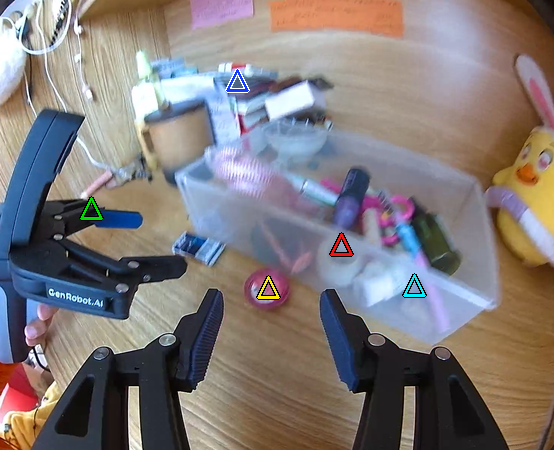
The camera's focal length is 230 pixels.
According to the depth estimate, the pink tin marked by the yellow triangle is 17.8 centimetres from the camera.
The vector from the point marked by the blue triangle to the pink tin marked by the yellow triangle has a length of 26.5 centimetres.
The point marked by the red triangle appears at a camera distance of 13.0 centimetres.
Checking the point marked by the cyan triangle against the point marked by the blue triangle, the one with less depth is the point marked by the cyan triangle.
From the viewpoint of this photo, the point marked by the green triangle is 16.3 centimetres away.
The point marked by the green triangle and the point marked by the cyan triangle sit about 25.9 centimetres from each other.
